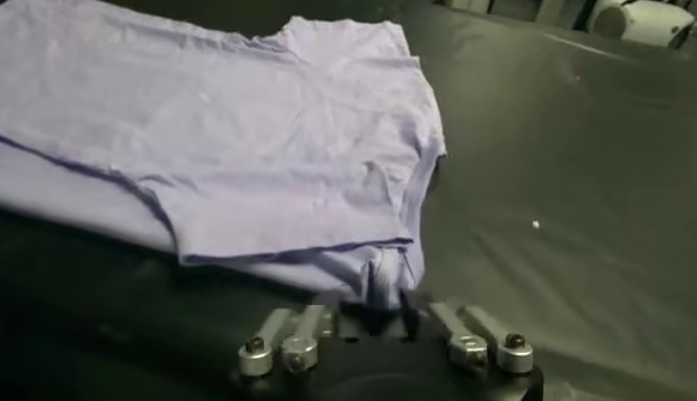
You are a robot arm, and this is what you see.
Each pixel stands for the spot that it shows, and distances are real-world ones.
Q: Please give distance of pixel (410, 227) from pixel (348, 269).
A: 2.5 inches.
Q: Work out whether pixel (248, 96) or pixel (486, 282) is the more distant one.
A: Pixel (248, 96).
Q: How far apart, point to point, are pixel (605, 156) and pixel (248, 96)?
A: 14.8 inches.
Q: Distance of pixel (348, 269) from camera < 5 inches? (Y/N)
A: N.
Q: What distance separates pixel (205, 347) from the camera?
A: 9.9 inches.
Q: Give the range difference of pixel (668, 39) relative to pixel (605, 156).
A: 74.0 inches.
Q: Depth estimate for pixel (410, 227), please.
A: 12.0 inches.
